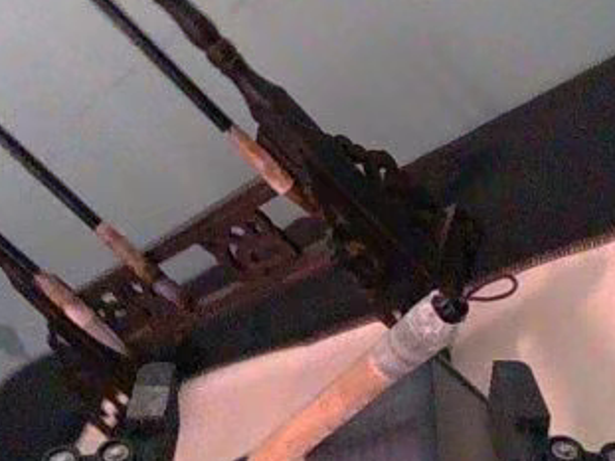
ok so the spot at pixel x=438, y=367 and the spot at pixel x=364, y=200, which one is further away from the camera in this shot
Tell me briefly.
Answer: I'd go with the spot at pixel x=364, y=200.
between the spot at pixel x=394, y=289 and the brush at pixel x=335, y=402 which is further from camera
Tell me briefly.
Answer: The spot at pixel x=394, y=289 sits farther back.
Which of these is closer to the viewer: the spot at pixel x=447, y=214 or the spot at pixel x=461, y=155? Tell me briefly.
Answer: The spot at pixel x=447, y=214 is nearer.
